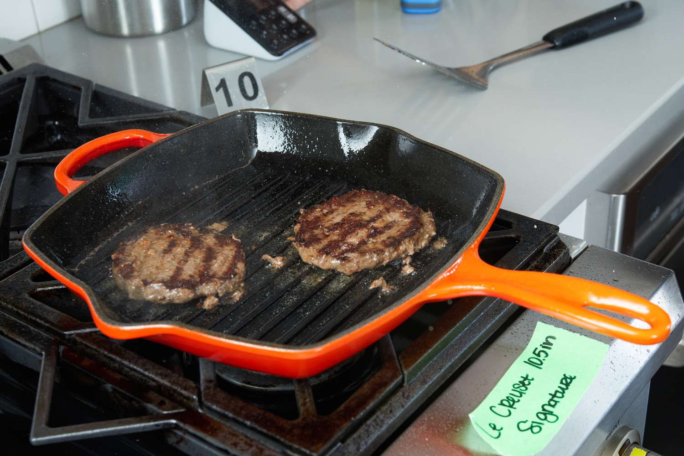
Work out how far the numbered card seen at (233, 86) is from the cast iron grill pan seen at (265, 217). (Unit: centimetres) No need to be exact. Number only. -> 21
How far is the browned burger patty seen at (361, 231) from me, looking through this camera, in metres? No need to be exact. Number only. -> 0.70
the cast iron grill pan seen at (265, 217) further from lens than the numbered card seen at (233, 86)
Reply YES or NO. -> NO
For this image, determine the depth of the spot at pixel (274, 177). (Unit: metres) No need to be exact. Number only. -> 0.78
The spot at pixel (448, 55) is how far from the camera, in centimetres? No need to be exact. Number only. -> 103
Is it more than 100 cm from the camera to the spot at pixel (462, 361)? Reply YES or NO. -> NO
